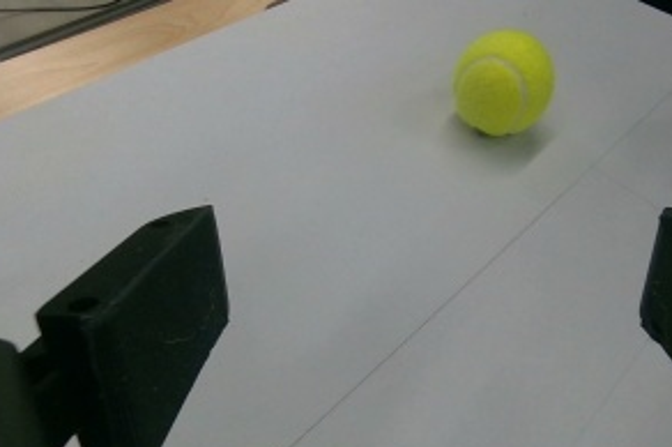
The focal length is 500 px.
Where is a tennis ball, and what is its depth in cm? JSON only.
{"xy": [505, 70], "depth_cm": 30.3}
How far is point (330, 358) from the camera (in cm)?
24.7
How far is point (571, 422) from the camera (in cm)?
23.8
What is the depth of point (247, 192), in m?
0.305
